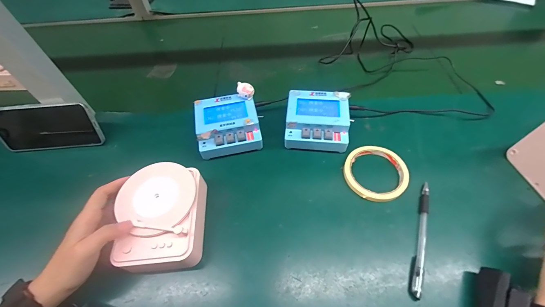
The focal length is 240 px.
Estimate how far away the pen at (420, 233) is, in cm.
32.2
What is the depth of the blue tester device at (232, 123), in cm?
41.7
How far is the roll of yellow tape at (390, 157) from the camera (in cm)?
37.5
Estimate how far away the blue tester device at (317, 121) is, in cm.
41.6
